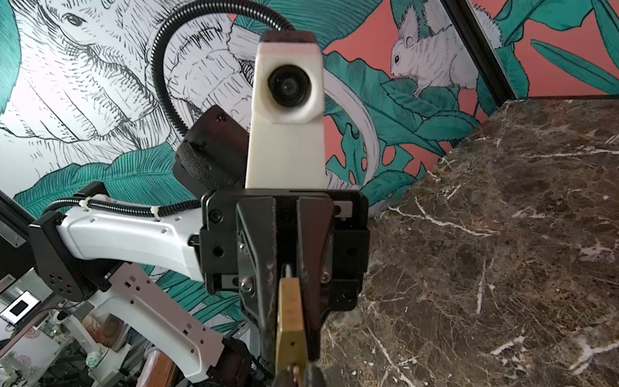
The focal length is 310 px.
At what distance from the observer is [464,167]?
2.181ft

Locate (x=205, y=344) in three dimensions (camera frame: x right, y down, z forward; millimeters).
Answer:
(-160, 216, 455)

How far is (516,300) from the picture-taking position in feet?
1.276

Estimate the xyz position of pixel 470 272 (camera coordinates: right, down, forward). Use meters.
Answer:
(0.234, 0.110, 0.464)

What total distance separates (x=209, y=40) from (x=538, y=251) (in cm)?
67.2

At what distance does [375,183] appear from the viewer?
2.598 ft

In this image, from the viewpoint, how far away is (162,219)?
1.079ft

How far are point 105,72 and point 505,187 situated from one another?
79.3 cm

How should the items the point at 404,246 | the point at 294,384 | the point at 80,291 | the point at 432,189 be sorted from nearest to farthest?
1. the point at 294,384
2. the point at 80,291
3. the point at 404,246
4. the point at 432,189

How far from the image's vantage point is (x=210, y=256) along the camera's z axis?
181mm

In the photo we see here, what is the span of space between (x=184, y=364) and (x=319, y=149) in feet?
1.349

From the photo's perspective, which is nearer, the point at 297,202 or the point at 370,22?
the point at 297,202

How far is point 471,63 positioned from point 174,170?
0.755 meters

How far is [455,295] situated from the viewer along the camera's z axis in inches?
17.78

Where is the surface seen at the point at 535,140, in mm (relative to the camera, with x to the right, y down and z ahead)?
(402, -87, 580)

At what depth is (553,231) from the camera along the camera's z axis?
0.427 metres

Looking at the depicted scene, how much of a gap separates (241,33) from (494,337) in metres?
0.663

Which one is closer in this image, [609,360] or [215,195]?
[215,195]

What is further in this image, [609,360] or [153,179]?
[153,179]

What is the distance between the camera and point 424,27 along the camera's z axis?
0.728 metres

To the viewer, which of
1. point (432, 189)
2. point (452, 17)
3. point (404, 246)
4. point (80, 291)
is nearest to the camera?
point (80, 291)

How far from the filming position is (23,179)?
0.655 meters

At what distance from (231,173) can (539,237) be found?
42.4cm
